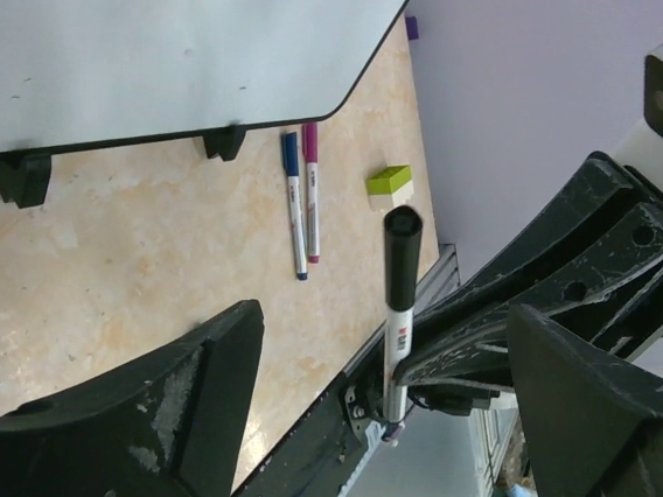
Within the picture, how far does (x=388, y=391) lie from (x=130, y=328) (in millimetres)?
203

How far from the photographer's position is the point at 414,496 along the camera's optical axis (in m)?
0.728

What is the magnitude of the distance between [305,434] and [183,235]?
24.5cm

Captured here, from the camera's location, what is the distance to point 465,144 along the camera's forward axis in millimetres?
802

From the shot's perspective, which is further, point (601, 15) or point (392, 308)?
point (601, 15)

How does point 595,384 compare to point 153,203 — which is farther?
point 153,203

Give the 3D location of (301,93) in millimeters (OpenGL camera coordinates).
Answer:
(-24, 129, -425)

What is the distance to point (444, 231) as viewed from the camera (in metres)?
0.882

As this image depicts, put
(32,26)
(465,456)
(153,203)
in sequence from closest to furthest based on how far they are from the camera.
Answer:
(32,26) < (153,203) < (465,456)

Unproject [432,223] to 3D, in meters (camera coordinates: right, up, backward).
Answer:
(0.164, 0.040, -0.803)

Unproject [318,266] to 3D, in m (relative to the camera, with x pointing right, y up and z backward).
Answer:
(-0.013, -0.019, -0.530)

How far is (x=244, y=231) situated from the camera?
1.441 feet

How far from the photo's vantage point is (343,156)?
1.876ft

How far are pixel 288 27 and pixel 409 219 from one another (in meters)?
0.243

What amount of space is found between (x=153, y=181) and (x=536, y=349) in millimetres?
307

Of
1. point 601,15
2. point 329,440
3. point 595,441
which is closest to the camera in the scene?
point 595,441

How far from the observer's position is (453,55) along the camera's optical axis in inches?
29.83

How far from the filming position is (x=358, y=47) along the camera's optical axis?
0.433m

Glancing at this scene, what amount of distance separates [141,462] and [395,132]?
0.635m

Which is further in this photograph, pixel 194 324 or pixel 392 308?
pixel 194 324

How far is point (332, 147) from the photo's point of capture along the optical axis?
55.3 cm

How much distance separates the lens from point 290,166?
48.0 cm

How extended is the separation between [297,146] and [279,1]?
0.572 ft
